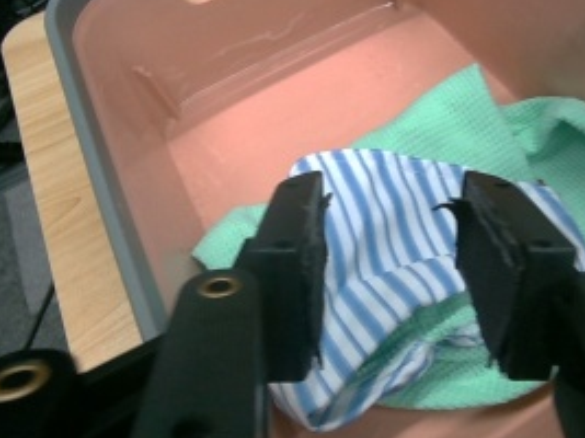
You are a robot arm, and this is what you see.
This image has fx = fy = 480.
The camera sees the waffle cloth at (572, 163) at a depth of 20.0 centimeters.
Pixel (288, 237) sits 8.3 centimeters from the camera.
Depth-wise, of pixel (303, 292) and pixel (211, 136), the nearer is pixel (303, 292).
Pixel (384, 167) lies at roughly 20.0 centimeters from the camera.
distance from pixel (211, 136) to pixel (386, 305) is roughly 15.5 centimeters
